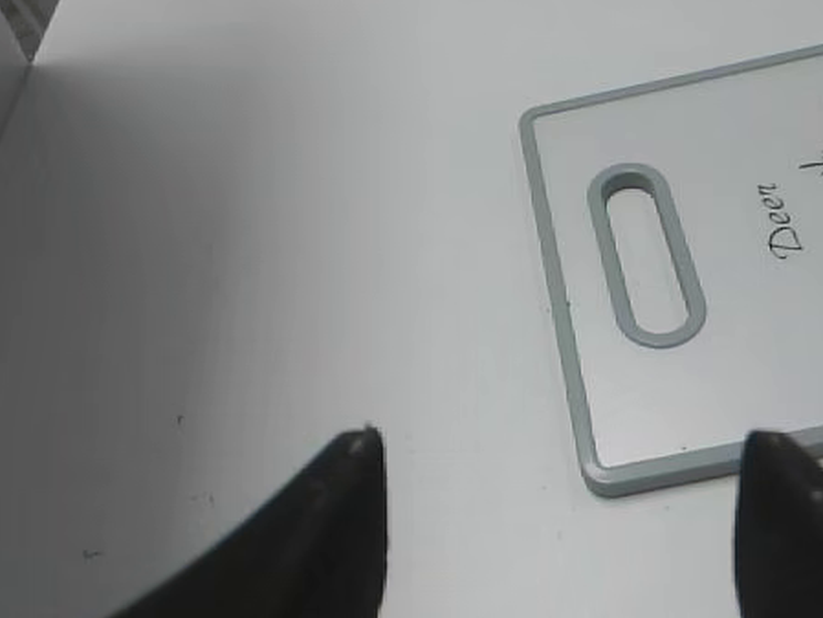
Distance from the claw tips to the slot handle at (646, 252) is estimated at 29.6 centimetres.
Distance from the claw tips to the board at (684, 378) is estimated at 25.1 centimetres.
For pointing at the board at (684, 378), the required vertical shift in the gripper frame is down.
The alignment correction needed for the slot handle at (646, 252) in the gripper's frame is 4.3 centimetres to the right and 6.8 centimetres down.
